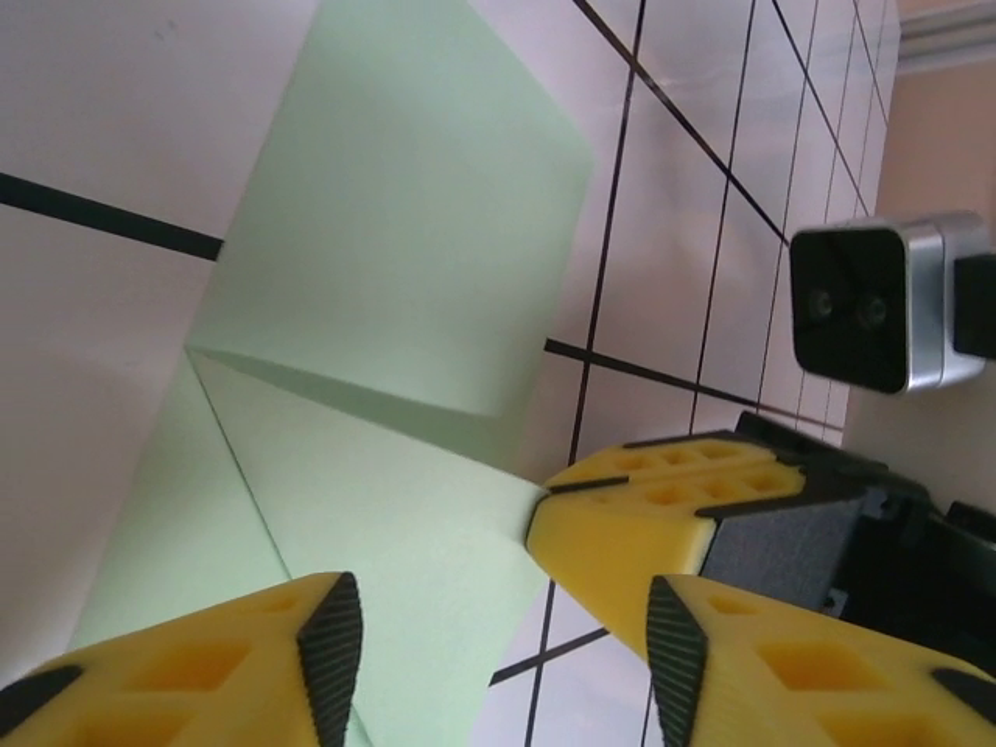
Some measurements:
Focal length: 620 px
Vertical offset of the pale mint-green paper plane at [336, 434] w.r.t. gripper axis, gripper frame.
0.4 centimetres up
How much do the fingers need to go left or right to get in line with the pale mint-green paper plane?
(A) 3.5 centimetres to the right
(B) 3.5 centimetres to the left
(B)
How far is the pale mint-green paper plane from where the picture was taken?
(A) 12.8 centimetres
(B) 6.9 centimetres
(A)
